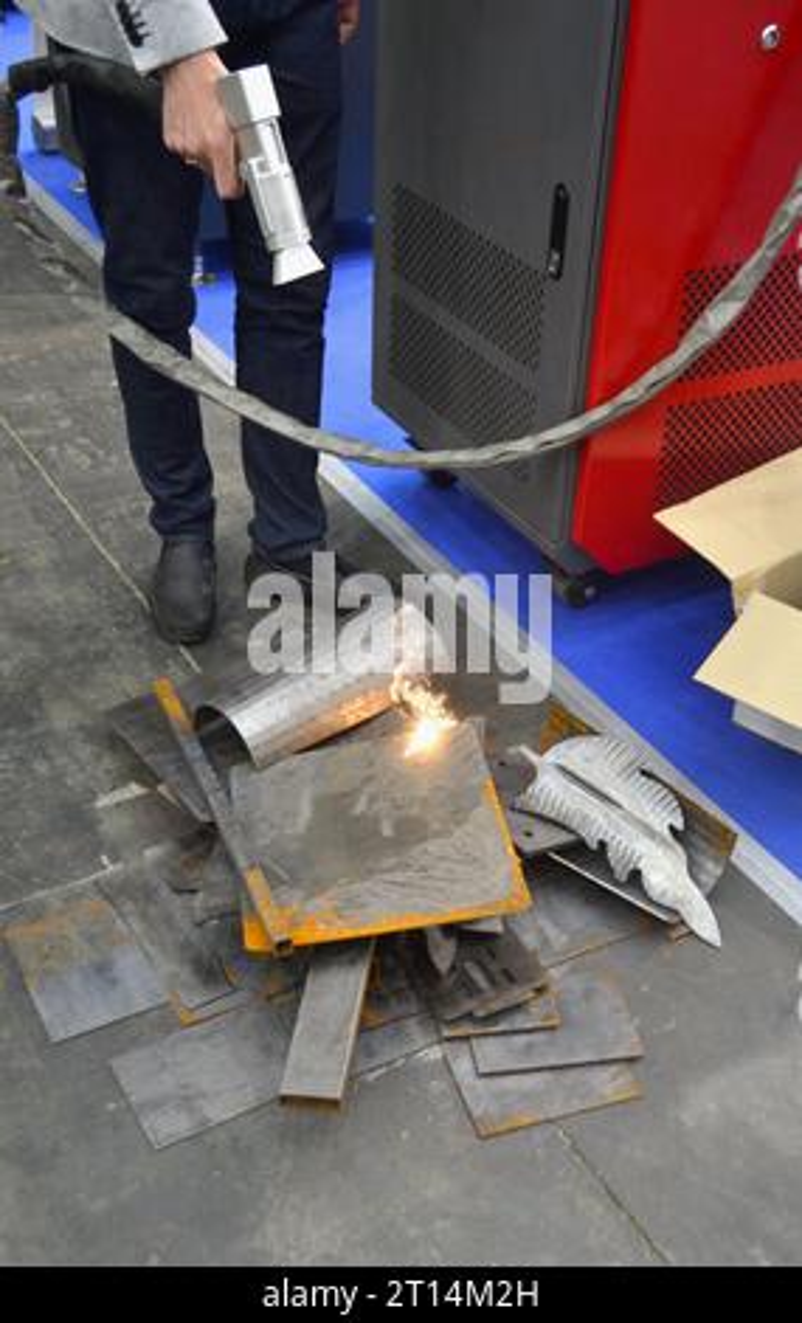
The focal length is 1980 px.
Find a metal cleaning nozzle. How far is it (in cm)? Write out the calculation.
Pixel: (268, 173)
Edges: (240, 71), (296, 280)
Apparent size = √((296 − 240)² + (280 − 71)²) = 216 px
True size ≈ 24.8 cm
Distance from the camera = focal length × true size / apparent size = 1980 × 24.8 / 216 = 227.3 cm
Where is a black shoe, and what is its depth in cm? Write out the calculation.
Pixel: (294, 570)
Edges: (246, 567), (355, 572)
Apparent size = √((355 − 246)² + (572 − 567)²) = 109 px
True size ≈ 16.2 cm
Distance from the camera = focal length × true size / apparent size = 1980 × 16.2 / 109 = 294.3 cm
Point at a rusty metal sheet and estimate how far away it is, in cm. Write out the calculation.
Pixel: (378, 840)
Edges: (246, 834), (510, 843)
Apparent size = √((510 − 246)² + (843 − 834)²) = 264 px
True size ≈ 32.1 cm
Distance from the camera = focal length × true size / apparent size = 1980 × 32.1 / 264 = 240.8 cm
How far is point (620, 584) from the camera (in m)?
3.046
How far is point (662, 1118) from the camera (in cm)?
223.5
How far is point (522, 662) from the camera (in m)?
2.869
